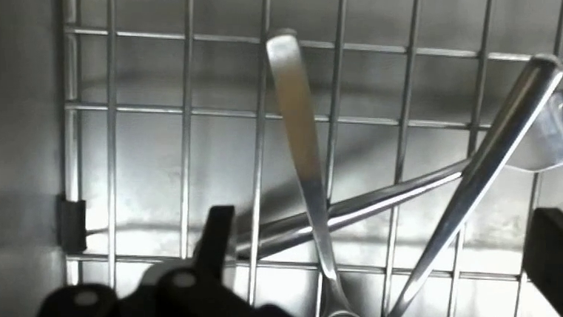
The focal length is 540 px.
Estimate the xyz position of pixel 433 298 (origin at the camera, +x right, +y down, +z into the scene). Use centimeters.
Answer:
(6.5, 6.0, 23.3)

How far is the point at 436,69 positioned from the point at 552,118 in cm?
4.6

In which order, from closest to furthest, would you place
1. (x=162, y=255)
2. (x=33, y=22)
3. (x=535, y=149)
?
(x=33, y=22), (x=535, y=149), (x=162, y=255)

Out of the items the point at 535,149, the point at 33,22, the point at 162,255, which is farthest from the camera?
the point at 162,255

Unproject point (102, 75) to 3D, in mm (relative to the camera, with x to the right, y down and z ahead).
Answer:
(-68, -32, 207)

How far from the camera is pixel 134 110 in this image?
0.20 m

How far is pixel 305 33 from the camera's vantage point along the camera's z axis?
21.4 centimetres

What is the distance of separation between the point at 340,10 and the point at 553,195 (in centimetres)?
12.2

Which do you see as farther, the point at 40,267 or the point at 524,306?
the point at 524,306

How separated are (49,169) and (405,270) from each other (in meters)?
0.15

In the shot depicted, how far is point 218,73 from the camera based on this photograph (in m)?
0.22

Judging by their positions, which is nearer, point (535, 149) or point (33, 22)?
point (33, 22)

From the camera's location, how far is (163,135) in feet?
0.72

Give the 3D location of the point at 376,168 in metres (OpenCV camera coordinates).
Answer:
(0.039, 0.004, 0.224)

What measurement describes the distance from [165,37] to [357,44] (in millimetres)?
75

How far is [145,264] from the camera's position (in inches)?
8.95

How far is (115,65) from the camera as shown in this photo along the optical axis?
0.20 metres

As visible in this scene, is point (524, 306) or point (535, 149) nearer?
point (535, 149)

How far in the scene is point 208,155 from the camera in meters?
0.22

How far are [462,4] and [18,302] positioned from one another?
0.20 metres

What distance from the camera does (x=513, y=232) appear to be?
0.23 metres

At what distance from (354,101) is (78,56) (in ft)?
0.35

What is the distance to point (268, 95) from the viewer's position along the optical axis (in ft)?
0.71
